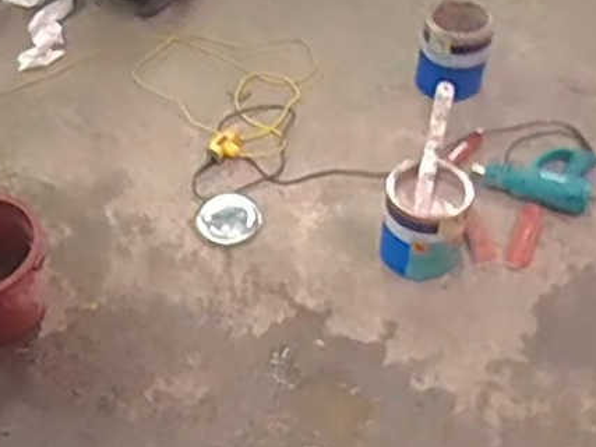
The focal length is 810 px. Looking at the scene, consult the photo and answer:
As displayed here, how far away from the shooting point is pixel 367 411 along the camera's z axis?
5.180 feet

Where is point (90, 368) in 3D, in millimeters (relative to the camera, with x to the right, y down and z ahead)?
(-391, 272, 1486)

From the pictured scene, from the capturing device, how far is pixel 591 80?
7.259ft

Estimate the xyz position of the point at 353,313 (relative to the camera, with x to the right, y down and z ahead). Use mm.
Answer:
(103, 182, 1711)

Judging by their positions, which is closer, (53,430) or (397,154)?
(53,430)

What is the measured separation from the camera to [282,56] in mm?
2186

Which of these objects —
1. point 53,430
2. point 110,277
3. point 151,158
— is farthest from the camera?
point 151,158

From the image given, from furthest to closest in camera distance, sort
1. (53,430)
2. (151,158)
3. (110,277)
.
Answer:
(151,158) → (110,277) → (53,430)

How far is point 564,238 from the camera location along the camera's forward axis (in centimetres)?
187.8

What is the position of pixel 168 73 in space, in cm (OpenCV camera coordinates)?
(-34.7, -39.9, 212.3)

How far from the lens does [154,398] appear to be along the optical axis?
1588 mm

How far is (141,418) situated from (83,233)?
0.489 meters

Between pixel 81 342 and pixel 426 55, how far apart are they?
1.077 meters

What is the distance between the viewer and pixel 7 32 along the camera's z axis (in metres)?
2.162

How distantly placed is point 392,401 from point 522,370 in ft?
0.861

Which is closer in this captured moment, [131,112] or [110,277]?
[110,277]

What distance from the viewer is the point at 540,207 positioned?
1.907 meters

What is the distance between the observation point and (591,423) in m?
1.617

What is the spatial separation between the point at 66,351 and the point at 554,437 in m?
0.895

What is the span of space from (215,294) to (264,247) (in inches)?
6.98

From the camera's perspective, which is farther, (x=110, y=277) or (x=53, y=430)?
(x=110, y=277)

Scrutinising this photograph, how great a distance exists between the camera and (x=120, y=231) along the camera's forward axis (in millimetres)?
1808

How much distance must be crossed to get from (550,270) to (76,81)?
123.4cm
